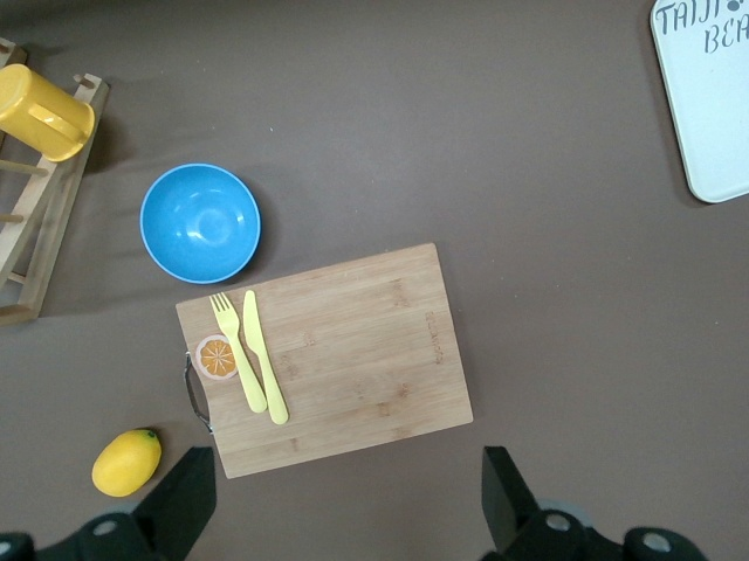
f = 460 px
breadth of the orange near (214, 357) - 48 millimeters
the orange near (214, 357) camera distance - 561 millimeters
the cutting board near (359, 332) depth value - 566 millimeters
